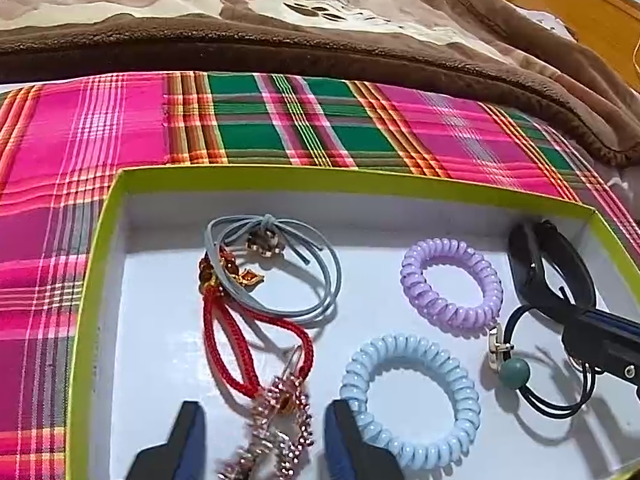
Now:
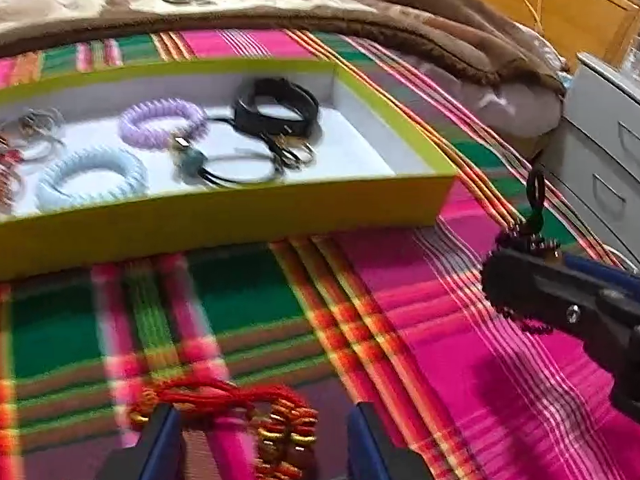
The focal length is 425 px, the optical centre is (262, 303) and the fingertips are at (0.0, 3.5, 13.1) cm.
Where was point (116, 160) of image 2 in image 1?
[432, 356]
